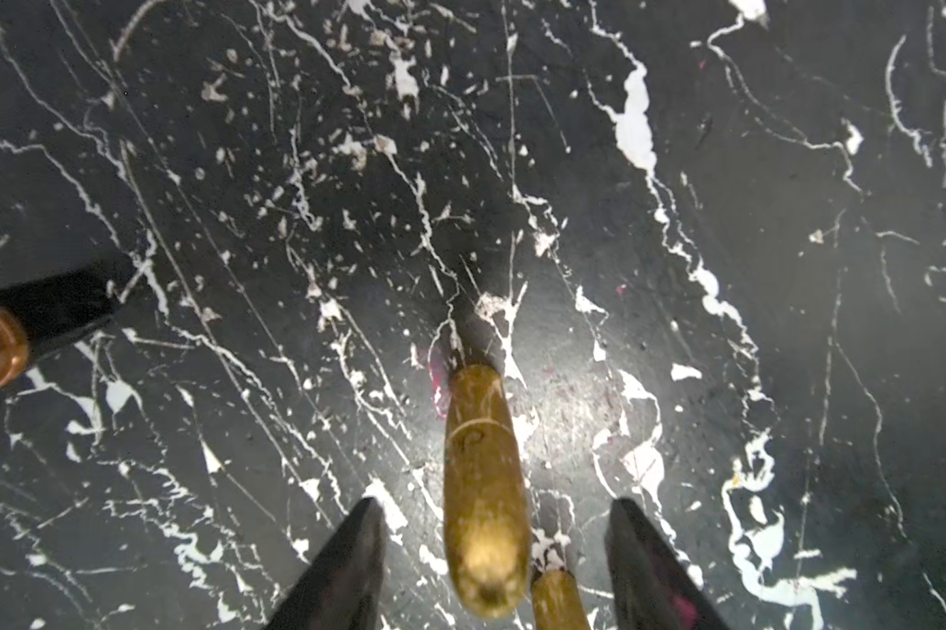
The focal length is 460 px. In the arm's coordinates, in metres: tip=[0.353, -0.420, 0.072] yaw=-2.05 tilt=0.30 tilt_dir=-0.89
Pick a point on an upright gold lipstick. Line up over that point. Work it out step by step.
Upright gold lipstick: at (478, 447)
Where the gripper would land: (502, 524)
Error right in the picture ~ -0.004 m
Error up in the picture ~ 0.008 m
Picture right, in the arm's axes = (cos(yaw), sin(yaw)) = (cos(-2.05), sin(-2.05)) = (-0.461, -0.887)
Picture up, in the arm's axes = (-sin(yaw), cos(yaw)) = (0.887, -0.461)
Move = error right * picture right + error up * picture up = -0.004 * (-0.461, -0.887) + 0.008 * (0.887, -0.461) = (0.009, 0.000) m
New position = tip + move = (0.353, -0.420) + (0.009, 0.000) = (0.362, -0.420) m
Distance to move = sqrt(0.009**2 + 0.000**2) = 0.009 m
Already lined up (within 0.02 m)? 0.009 < 0.02, so yes
